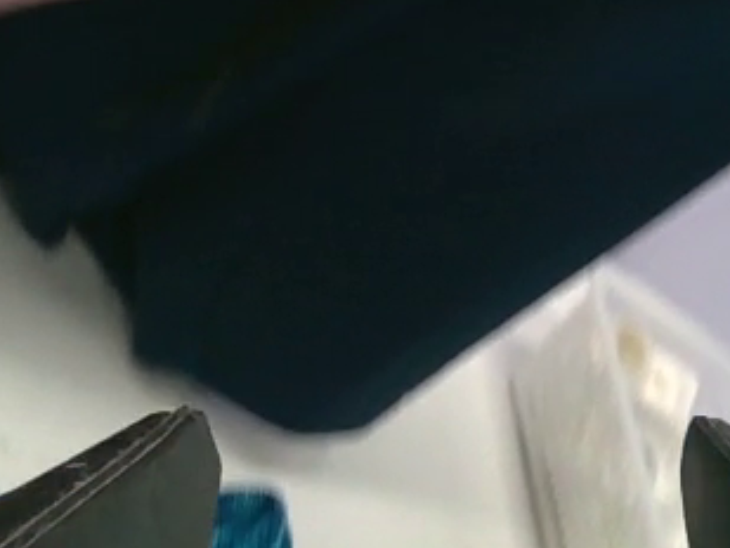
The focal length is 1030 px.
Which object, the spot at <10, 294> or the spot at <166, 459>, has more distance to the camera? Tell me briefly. The spot at <10, 294> is further.
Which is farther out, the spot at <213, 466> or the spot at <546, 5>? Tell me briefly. The spot at <546, 5> is more distant.
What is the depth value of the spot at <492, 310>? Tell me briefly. Roughly 44.3 cm.
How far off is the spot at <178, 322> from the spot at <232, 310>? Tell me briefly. It comes to 2.8 cm.
